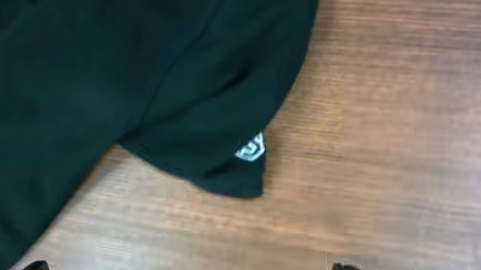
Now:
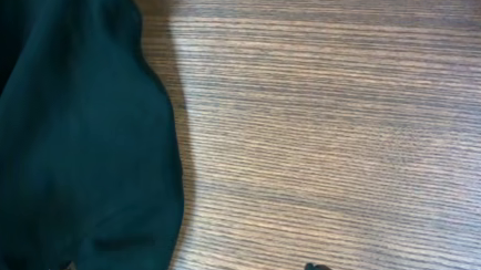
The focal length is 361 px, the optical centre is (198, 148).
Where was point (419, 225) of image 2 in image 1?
[462, 177]
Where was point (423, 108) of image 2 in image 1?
[472, 55]
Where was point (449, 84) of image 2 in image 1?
out of view
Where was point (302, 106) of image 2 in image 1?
[341, 56]
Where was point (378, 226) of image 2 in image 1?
[420, 179]
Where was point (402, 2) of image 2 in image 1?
out of view
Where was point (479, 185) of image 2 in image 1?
out of view
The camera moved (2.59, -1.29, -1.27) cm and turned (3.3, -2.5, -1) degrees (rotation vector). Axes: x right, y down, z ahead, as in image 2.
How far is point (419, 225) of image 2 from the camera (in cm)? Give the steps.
Match in image 1: (462, 177)
Lens distortion: small
Corrected for the turn = (462, 177) rotated by (-3.3, 2.5, 1) degrees = (488, 204)
Shift in x = 488 - 419 = 69 px
Pixels from centre = 488 - 198 = 290 px
Depth = (focal length * move right - pixels from centre * move ahead) / shift = (361 * 2.59 - 290 * (-1.27)) / 69 = (934.99 - (-368.3)) / 69 = 1303.29 / 69 = 18.9 cm
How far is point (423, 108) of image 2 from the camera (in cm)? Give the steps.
Match in image 1: (472, 55)
Lens distortion: small
Corrected for the turn = (472, 55) rotated by (-3.3, 2.5, 1) degrees = (495, 79)
Shift in x = 495 - 423 = 72 px
Pixels from centre = 495 - 198 = 297 px
Depth = (focal length * move right - pixels from centre * move ahead) / shift = (361 * 2.59 - 297 * (-1.27)) / 72 = (934.99 - (-377.19)) / 72 = 1312.18 / 72 = 18.2 cm
